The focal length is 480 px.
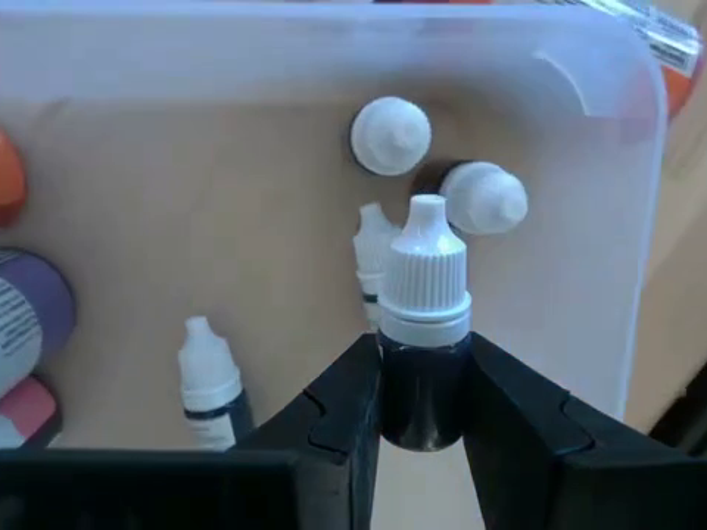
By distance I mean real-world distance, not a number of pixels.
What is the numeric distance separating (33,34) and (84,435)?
0.396 ft

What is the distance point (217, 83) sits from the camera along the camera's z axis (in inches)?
5.42

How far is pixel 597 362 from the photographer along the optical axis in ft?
0.574

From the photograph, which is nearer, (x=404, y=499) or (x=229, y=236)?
(x=229, y=236)

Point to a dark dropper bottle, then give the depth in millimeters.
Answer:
(421,331), 88 millimeters

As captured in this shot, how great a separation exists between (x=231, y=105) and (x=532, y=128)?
92 millimetres

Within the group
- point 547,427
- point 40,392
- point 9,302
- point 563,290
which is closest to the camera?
point 547,427

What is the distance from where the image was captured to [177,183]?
142mm

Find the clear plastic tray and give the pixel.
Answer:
[620,221]

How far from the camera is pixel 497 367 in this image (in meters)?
0.083

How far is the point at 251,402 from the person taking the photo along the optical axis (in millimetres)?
162

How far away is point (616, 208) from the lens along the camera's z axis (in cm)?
15.9

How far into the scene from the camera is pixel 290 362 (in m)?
0.161

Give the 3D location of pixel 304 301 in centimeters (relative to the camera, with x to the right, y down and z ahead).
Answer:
(-1.6, 1.2, 15.6)

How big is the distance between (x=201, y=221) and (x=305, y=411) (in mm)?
94

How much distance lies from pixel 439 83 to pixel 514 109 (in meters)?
0.025

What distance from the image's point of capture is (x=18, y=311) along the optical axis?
11.8cm

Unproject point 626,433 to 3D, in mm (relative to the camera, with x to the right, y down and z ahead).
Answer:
(35, 22, 61)
